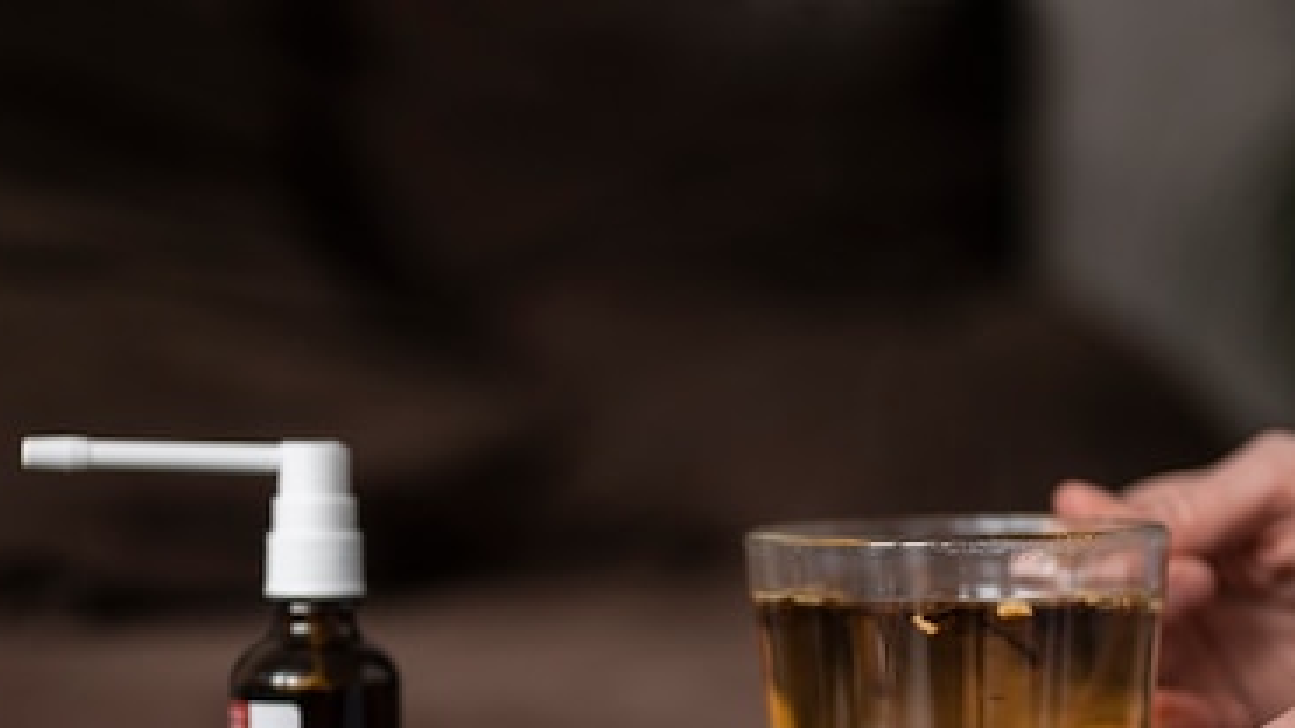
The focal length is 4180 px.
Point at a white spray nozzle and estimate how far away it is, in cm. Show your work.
Position in the image: (292, 512)
Opposite edges: (22, 439), (358, 540)
Span in the image = sqrt((358 - 22)**2 + (540 - 439)**2) = 351 px
True span ~ 7.9 cm
Depth = focal length * true span / span in the image = 4180 * 7.9 / 351 = 94.1 cm
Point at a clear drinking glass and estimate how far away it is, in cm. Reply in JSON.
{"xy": [957, 684], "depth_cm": 89.3}
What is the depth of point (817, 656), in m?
0.910
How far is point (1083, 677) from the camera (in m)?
0.899
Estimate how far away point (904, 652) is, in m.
0.895
